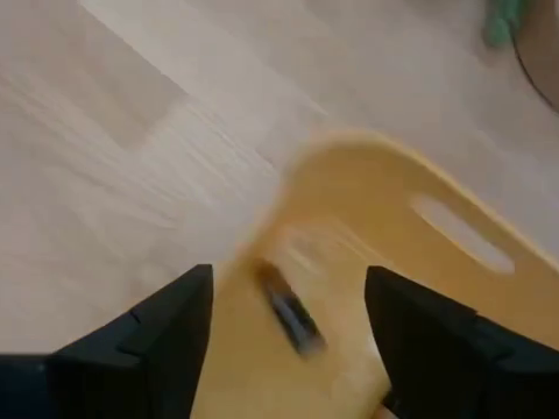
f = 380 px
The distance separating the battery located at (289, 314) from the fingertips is 95 mm.
